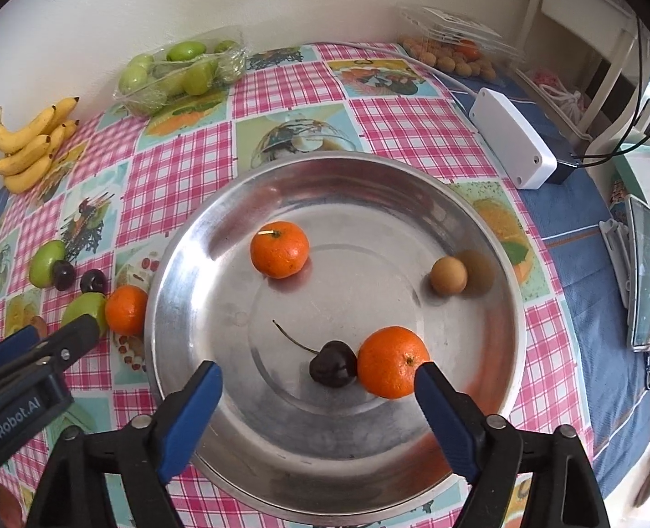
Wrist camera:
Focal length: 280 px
> So how far away from us is the spot at x=340, y=218 in this picture, in inches? A rough figure will do.
8 in.
> Length of the straight line joining the spot at x=513, y=383 and the spot at x=93, y=352, in inches? A rough figure will do.
12 in.
> What distance is the spot at x=93, y=352 from the camera at, in inches? A rough figure will do.
7 in.
> the depth at the spot at x=79, y=272, in inches? A rough figure will do.
8 in.
